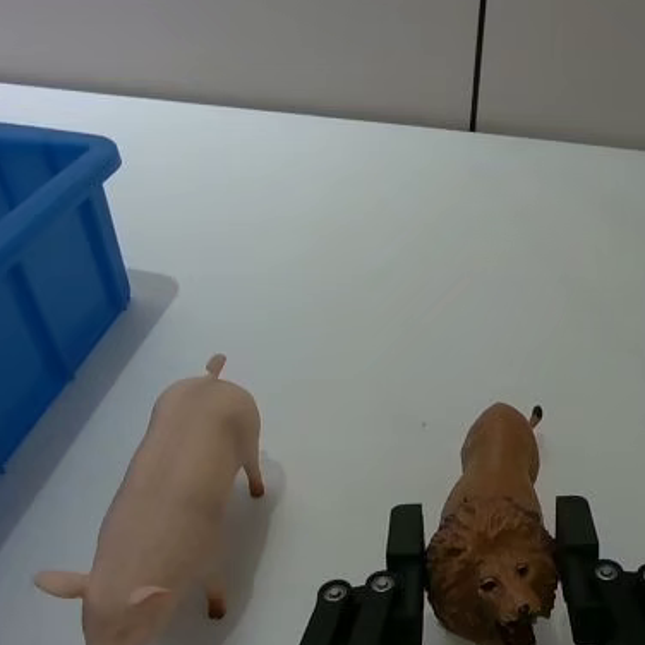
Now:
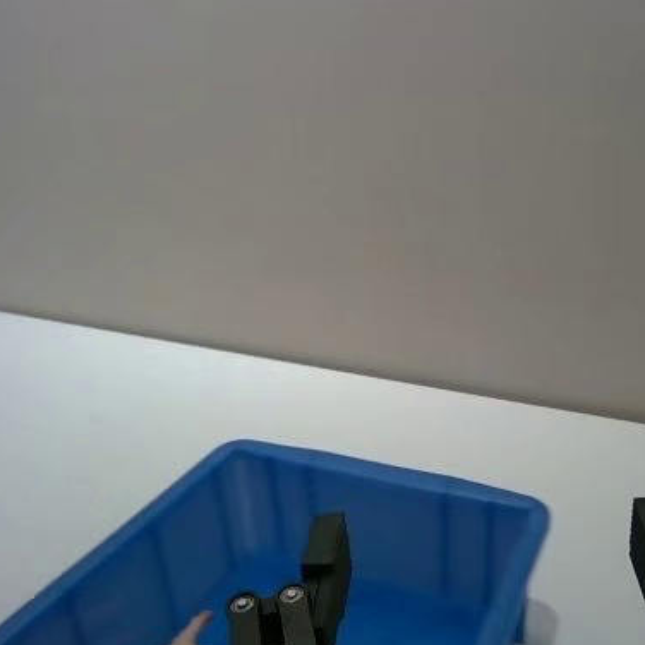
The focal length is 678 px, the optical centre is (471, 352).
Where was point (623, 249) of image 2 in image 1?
out of view
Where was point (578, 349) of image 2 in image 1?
[247, 30]
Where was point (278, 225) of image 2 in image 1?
out of view
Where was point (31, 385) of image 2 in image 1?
out of view
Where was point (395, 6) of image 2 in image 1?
out of view
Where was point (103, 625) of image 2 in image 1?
out of view
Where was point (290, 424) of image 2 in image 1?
out of view
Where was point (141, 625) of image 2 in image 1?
out of view
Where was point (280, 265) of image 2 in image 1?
out of view
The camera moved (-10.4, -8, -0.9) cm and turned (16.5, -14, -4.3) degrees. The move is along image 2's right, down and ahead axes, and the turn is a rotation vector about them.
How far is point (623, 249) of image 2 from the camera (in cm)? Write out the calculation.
In image 1: out of view, so can't triangulate
Depth by eye ~ 48.7 cm
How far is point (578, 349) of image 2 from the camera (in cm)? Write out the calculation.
In image 1: (247, 30)
Lens distortion: small
With the camera's turn undone = (247, 30) rotated by (-16.5, 14, 4.3) degrees = (447, 247)
Disparity in x = 447 - 578 = -131 px
Pixels from centre = 447 - 471 = -24 px
Depth = (focal length * move right - pixels from centre * move ahead) / disparity = (678 * (-10.4) - (-24) * (-0.9)) / (-131) = (-7051.2 - 21.6) / (-131) = -7072.8 / (-131) = 54.0 cm
